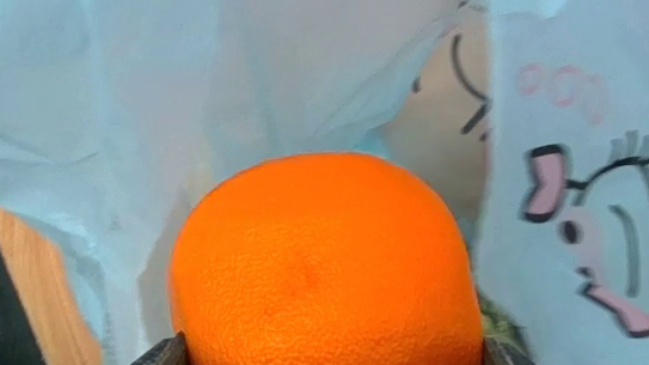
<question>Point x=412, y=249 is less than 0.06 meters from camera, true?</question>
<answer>no</answer>
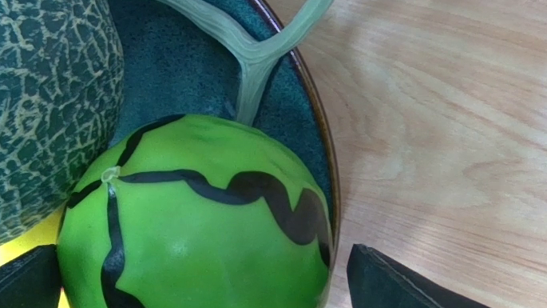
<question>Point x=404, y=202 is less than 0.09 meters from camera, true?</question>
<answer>no</answer>
